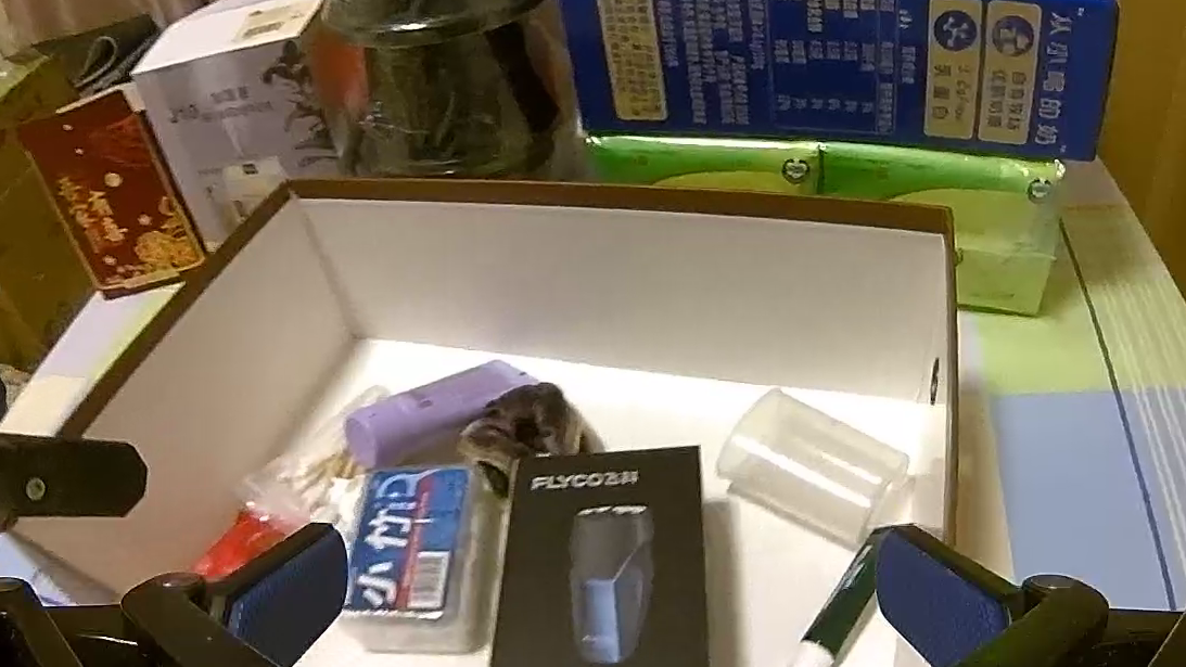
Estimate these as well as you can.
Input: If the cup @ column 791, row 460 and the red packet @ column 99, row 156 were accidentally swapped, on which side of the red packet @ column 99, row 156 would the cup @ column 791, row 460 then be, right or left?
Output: left
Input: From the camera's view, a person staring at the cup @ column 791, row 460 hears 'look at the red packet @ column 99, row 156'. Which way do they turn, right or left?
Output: left
